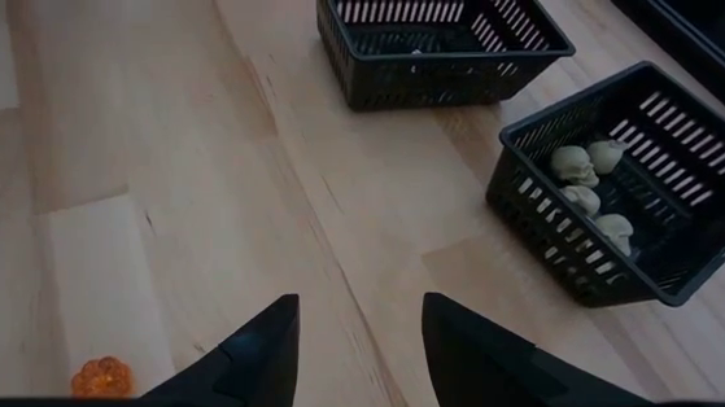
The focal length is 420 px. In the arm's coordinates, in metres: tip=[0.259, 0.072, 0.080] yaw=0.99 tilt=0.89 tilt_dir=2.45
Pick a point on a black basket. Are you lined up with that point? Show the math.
Black basket: pixel (667, 189)
Where the gripper would land if it went straight down: (312, 380)
Error right in the image: about 0.241 m
Error up in the image: about 0.132 m
Image right, in the arm's axes = (cos(yaw), sin(yaw)) = (cos(0.99), sin(0.99)) = (0.549, 0.836)
Image up, in the arm's axes = (-sin(yaw), cos(yaw)) = (-0.836, 0.549)
Move = error right * image right + error up * image up = 0.241 * (0.549, 0.836) + 0.132 * (-0.836, 0.549) = (0.022, 0.274) m
New position = tip + move = (0.259, 0.072) + (0.022, 0.274) = (0.281, 0.346) m
Length of the move = sqrt(0.022^2 + 0.274^2) = 0.275 m
Lined up (within 0.02 m)? 0.275 >= 0.02, so no
